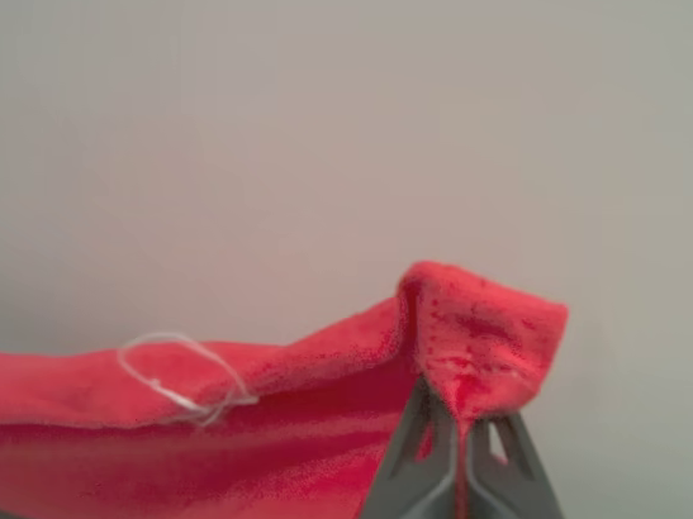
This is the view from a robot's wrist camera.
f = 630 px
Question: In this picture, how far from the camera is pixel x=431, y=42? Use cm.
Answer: 26.8 cm

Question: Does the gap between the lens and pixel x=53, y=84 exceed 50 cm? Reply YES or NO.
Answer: NO

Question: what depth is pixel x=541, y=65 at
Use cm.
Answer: 25.5 cm

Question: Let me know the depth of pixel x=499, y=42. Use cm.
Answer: 25.8 cm

